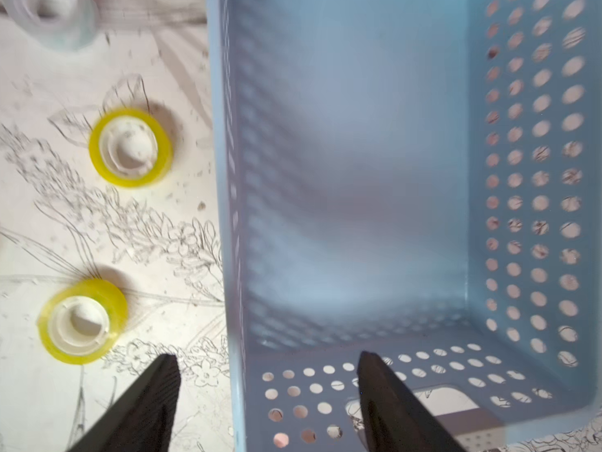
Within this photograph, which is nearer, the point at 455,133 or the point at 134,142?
the point at 134,142

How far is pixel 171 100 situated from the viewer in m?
0.182

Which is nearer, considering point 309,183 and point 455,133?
point 309,183

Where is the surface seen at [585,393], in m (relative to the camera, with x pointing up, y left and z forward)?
(-0.090, -0.162, 0.185)

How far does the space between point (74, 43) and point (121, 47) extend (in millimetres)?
30

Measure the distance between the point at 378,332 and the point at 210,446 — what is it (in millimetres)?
155

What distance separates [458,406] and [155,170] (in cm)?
22.6

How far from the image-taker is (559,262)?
19.3 centimetres

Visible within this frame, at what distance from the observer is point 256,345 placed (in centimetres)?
21.0

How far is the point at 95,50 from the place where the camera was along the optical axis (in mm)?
166

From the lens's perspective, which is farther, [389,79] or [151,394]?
[389,79]

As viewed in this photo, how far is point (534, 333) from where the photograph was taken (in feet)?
0.688

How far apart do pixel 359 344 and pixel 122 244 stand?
193 millimetres

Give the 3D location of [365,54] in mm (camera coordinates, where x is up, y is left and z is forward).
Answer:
(122, -48, 213)

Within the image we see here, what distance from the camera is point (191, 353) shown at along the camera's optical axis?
20.0cm

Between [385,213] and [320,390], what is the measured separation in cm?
12.9

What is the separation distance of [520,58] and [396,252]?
14.9 cm

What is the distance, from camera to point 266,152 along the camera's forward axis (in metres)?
0.200

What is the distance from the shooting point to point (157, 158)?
0.167 m

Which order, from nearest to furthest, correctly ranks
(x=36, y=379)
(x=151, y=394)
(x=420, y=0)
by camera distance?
1. (x=151, y=394)
2. (x=36, y=379)
3. (x=420, y=0)

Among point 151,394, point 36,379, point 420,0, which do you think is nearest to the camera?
point 151,394

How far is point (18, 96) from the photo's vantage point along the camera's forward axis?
0.156m

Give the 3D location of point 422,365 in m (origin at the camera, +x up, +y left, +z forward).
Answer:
(-0.090, -0.083, 0.208)
